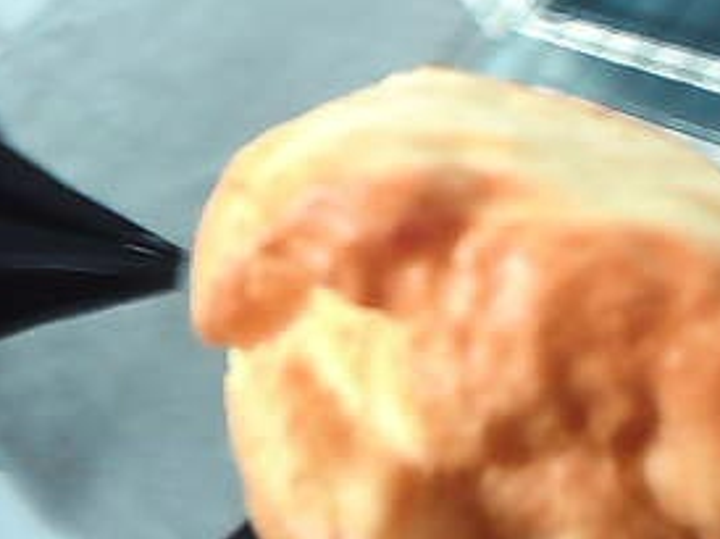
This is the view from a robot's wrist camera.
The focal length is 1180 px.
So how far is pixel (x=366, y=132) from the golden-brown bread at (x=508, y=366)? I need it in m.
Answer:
0.024 m
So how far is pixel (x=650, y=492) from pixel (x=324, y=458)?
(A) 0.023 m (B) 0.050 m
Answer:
A
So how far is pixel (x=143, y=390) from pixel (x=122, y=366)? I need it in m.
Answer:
0.026 m
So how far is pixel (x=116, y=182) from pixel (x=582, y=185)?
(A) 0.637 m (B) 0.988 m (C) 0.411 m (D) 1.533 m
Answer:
A
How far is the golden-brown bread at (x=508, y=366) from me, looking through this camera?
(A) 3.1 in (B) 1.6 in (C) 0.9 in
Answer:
A
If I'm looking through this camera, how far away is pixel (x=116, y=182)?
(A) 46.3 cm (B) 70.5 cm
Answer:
B
